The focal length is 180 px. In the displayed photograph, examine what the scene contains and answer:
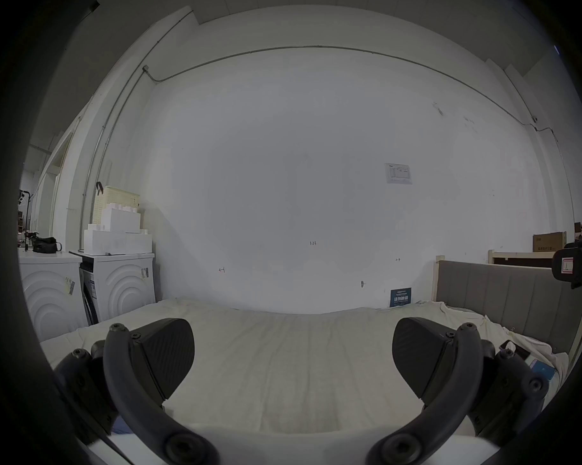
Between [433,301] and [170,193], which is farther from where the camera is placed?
[170,193]

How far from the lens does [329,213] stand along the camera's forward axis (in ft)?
3.890

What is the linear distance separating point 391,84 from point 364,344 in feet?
7.037

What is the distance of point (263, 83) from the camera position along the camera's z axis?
1320 mm

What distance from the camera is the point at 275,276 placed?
3.880 feet

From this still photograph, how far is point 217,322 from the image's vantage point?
0.864 metres

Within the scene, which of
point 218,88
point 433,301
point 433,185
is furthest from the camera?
point 218,88

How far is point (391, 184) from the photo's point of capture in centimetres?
115.7

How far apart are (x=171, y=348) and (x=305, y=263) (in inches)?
44.51

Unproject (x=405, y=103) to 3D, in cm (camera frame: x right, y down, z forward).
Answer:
(105.9, -120.0, 117.3)

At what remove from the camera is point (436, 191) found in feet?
3.650

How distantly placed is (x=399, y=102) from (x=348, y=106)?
0.542 metres

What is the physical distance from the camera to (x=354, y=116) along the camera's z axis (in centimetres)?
121.3

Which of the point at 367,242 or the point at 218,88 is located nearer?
the point at 367,242

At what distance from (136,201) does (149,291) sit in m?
0.748

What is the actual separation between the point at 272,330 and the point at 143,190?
1700 millimetres

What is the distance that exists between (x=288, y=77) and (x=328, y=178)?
114.3 cm

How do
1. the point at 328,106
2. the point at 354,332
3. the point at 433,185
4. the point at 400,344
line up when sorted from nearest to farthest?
the point at 400,344, the point at 354,332, the point at 433,185, the point at 328,106

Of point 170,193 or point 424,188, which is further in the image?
point 170,193

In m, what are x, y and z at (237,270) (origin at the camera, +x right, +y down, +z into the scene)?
(-0.375, 0.265, 1.209)

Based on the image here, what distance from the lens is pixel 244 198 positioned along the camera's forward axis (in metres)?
1.243

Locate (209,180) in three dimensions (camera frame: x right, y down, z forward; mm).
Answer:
(-638, -406, 1280)

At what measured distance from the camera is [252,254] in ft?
3.966
